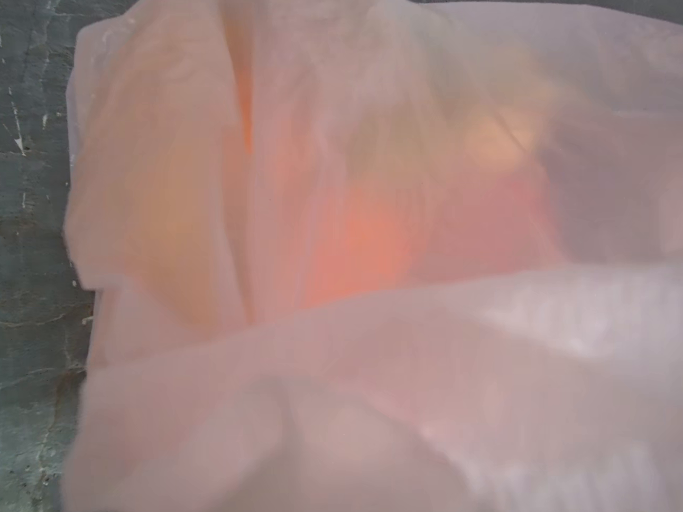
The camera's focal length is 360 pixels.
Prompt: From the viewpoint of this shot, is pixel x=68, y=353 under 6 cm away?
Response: No.

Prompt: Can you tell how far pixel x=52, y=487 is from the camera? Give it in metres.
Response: 0.127

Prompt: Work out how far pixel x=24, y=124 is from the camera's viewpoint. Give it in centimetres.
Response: 12.6

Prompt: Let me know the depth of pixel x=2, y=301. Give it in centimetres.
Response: 12.2

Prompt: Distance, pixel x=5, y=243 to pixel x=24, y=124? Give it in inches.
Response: 1.7

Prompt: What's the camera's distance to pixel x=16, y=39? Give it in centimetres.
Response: 12.6

